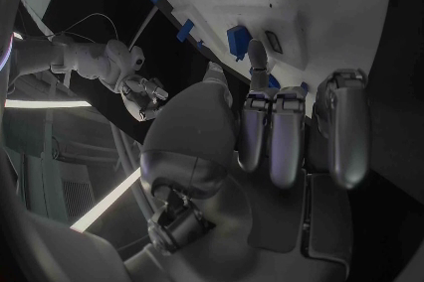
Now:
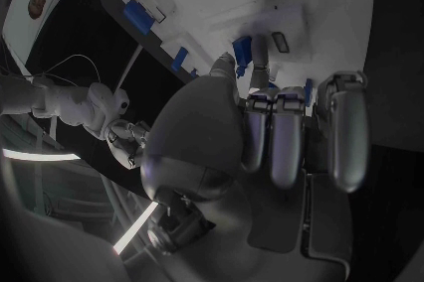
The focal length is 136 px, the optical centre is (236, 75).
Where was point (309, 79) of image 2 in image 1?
[303, 82]
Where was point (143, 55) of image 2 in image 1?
[159, 14]
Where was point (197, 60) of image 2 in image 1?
[203, 34]
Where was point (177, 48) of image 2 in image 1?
[184, 19]
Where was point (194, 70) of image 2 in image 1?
[201, 42]
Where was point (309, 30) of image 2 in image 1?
[304, 37]
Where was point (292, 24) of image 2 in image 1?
[284, 28]
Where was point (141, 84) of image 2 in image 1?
[155, 42]
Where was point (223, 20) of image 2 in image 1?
[223, 4]
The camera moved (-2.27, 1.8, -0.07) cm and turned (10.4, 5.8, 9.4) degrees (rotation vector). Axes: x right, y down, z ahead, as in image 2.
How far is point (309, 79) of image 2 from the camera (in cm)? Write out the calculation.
Match in image 1: (303, 82)
Lens distortion: too large to triangulate
Depth by eye: about 15.4 cm
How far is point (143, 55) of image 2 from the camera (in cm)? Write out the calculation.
Match in image 1: (159, 14)
Lens distortion: too large to triangulate
Depth by eye: about 111.6 cm
